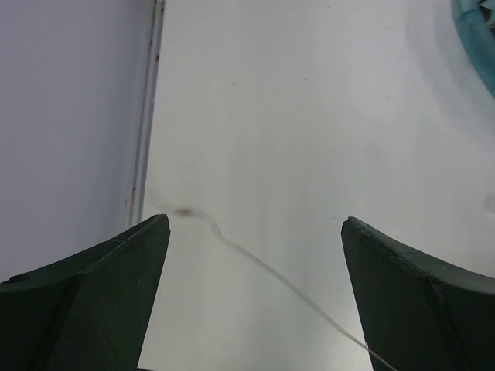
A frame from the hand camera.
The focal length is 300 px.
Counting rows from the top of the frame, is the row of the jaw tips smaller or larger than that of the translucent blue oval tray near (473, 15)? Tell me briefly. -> The row number is larger for the jaw tips.
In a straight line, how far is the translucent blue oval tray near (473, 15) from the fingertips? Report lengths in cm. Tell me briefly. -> My estimate: 35.4 cm.
